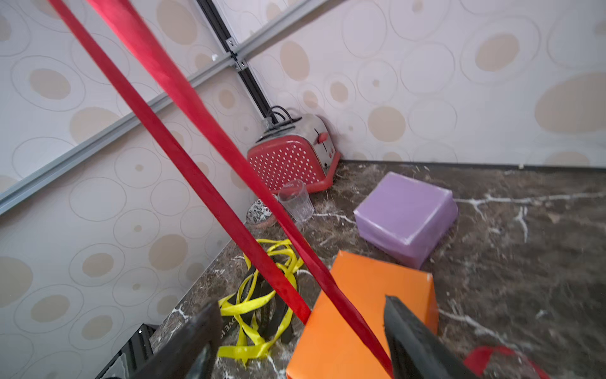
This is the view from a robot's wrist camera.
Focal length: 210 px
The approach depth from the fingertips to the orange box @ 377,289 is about 14 cm.
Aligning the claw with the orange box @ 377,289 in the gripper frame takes 10 cm to the right and 15 cm down.
